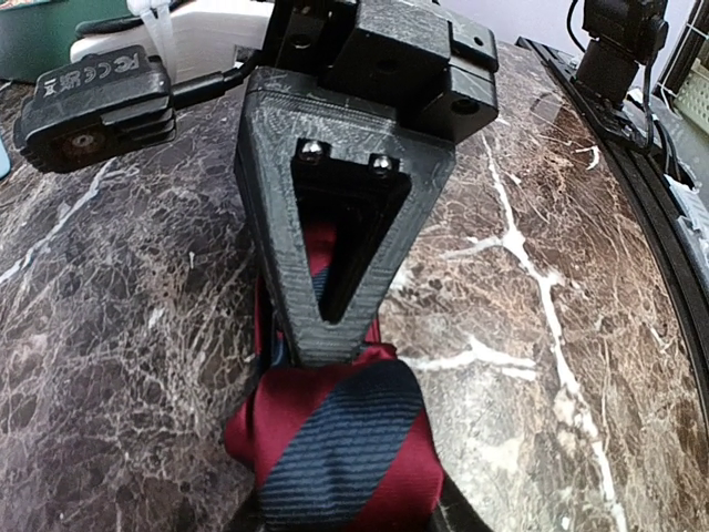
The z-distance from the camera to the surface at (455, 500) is 6.5 cm.
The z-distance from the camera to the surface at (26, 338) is 11.2 cm.
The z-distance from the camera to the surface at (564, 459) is 11.0 cm.
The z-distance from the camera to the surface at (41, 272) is 13.1 cm.
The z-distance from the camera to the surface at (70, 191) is 16.3 cm.
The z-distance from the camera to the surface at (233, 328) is 13.0 cm.
